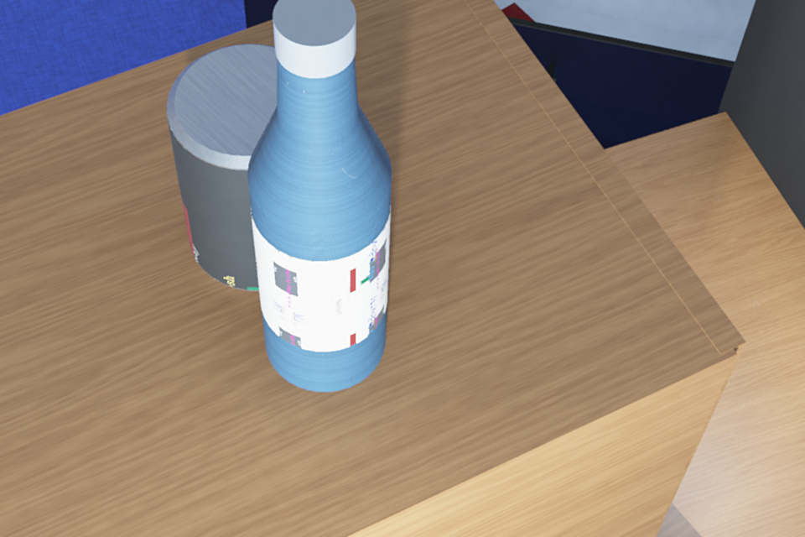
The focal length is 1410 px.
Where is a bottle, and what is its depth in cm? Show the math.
Pixel: (320, 206)
Opposite edges: (250, 195), (390, 195)
Size in the image = 390 - 250 = 140 px
Physical size ~ 5.7 cm
Depth = focal length * physical size / size in the image = 1410 * 5.7 / 140 = 57.4 cm
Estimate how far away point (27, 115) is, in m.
0.773
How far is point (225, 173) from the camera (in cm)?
63.0
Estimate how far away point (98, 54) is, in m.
2.437
